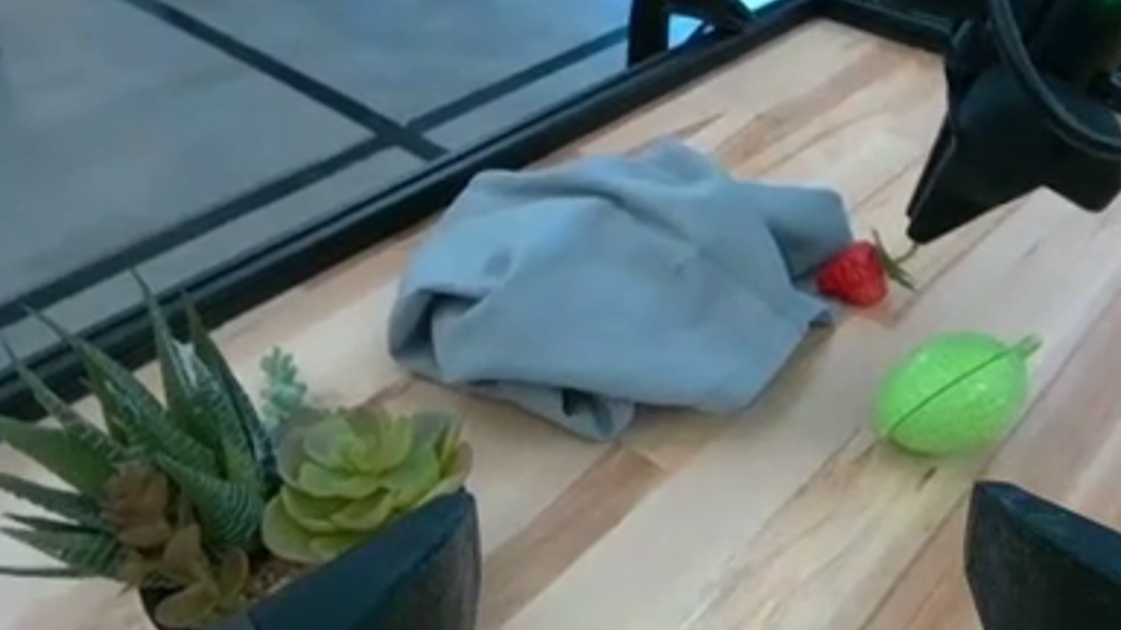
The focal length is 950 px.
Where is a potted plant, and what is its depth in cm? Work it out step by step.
Pixel: (217, 491)
Opposite edges: (149, 617), (232, 371)
Span in the image = √((232 − 149)² + (617 − 371)²) = 260 px
Actual span ≈ 7.6 cm
Distance = focal length × actual span ÷ span in the image = 950 × 7.6 ÷ 260 = 27.8 cm
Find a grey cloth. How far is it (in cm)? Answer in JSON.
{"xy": [605, 296], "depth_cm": 41.3}
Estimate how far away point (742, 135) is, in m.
0.627
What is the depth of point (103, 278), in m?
1.902
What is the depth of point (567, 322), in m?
0.401
